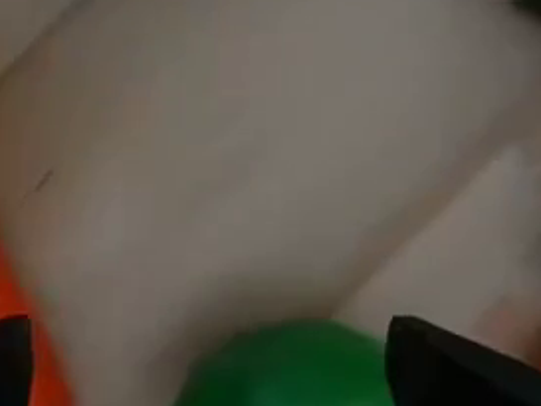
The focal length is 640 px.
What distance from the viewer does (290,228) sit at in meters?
0.230

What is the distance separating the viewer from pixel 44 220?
0.645 ft

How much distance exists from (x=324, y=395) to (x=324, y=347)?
0.017 meters

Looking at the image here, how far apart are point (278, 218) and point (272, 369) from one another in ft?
0.184

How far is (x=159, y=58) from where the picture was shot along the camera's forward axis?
20.1 cm

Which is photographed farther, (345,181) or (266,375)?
(345,181)

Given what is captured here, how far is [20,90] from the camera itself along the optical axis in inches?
7.34

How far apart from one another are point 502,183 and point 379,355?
0.091m

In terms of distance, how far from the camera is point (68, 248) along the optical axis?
0.660 feet

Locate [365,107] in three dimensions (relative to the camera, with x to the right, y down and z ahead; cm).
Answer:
(3.1, -3.2, 23.1)

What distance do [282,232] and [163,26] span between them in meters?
0.081

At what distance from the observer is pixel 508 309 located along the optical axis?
27.4 centimetres

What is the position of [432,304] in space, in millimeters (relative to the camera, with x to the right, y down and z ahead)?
(61, 39, 259)

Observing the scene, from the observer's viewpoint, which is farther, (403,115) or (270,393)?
(403,115)

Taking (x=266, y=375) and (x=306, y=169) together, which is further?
(x=306, y=169)

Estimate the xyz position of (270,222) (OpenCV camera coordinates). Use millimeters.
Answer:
(-1, 7, 226)

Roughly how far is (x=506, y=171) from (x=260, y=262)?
0.330ft

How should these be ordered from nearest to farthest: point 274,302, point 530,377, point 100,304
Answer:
1. point 530,377
2. point 100,304
3. point 274,302

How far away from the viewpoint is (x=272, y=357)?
0.197m

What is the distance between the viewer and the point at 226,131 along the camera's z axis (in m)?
0.214

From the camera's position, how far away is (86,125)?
0.643 ft

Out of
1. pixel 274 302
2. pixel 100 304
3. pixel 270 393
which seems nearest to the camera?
pixel 270 393
